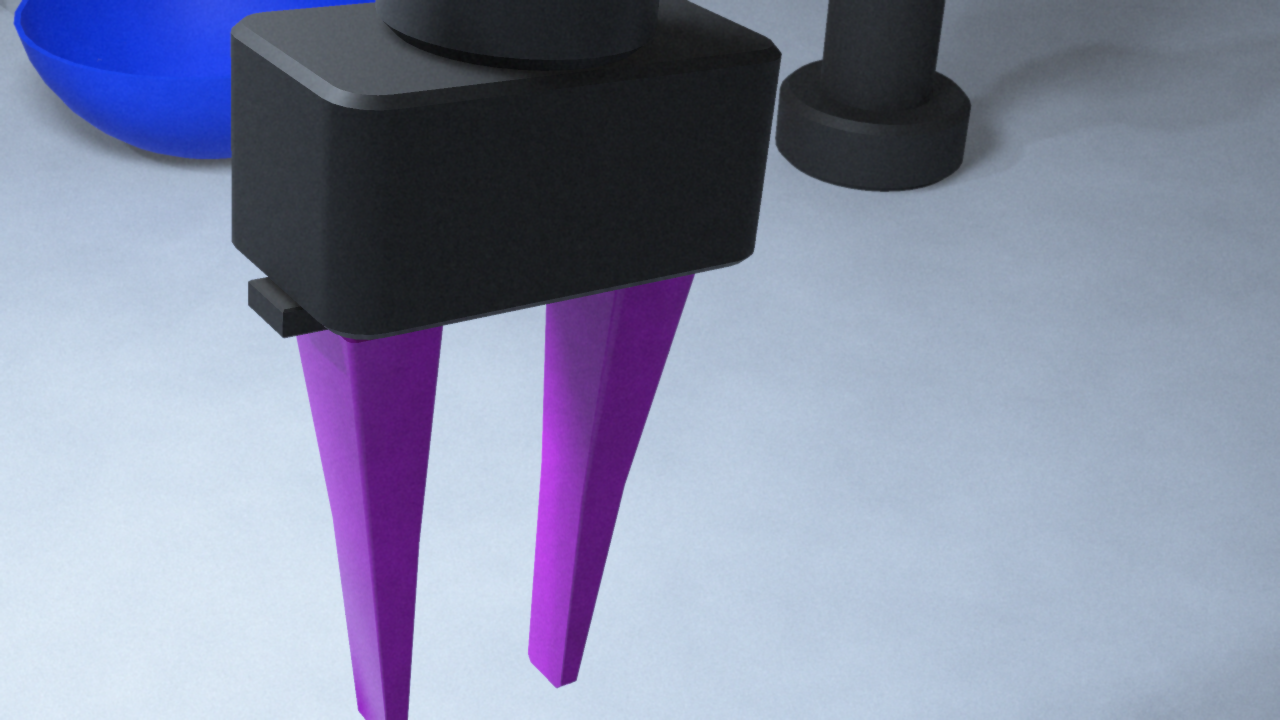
what is distance of the spot at 831,20 to the camera
Round it.
84cm

For the log: distance between the spot at 126,214 and the spot at 831,20? Round it.
34cm

What distance is the spot at 587,567 from the camera at? Round it.
40cm

Tell me the distance from the viewpoint to the spot at 126,214. Round it.
79cm

am i right that the spot at 566,455 is further from camera than the spot at 504,254
Answer yes or no.
yes

For this image, determine the depth of the spot at 279,254. Round it.
32cm

